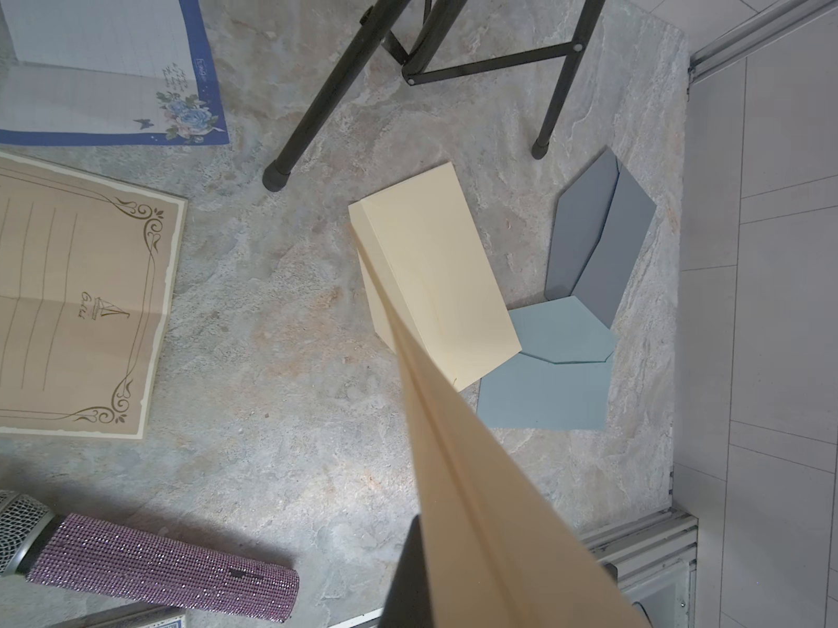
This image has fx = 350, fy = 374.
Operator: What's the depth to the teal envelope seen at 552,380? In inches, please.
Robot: approx. 18.2 inches
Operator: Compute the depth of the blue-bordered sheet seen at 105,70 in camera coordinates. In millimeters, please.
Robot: approx. 258 millimeters
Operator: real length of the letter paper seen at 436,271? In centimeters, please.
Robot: approx. 21.9 centimeters
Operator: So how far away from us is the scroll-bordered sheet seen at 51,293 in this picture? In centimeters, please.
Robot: approx. 25.4 centimeters
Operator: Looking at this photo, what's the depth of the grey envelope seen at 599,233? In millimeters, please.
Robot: approx. 484 millimeters
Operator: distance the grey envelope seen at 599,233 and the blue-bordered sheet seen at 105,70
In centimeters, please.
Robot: approx. 52.1 centimeters
